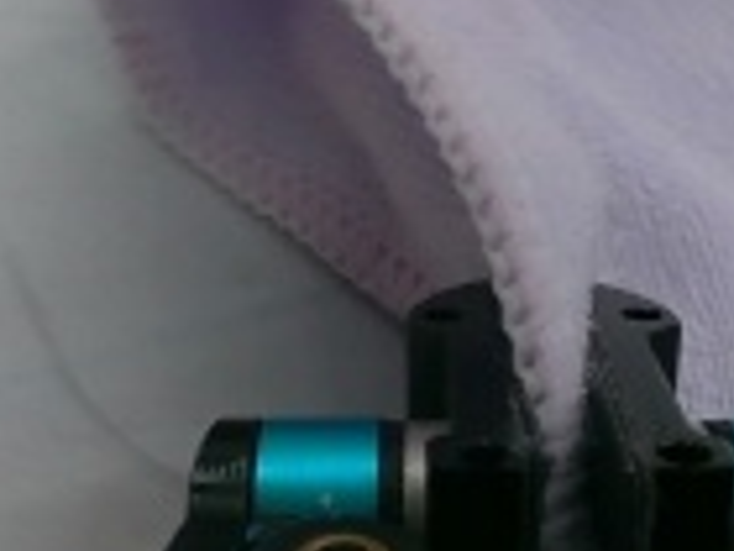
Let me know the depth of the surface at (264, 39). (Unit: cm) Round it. 11cm
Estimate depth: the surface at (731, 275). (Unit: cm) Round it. 12cm
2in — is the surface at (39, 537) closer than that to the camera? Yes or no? No
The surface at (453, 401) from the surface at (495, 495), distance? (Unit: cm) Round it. 1cm
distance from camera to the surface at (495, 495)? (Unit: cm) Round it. 8cm
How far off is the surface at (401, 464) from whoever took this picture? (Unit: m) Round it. 0.08m
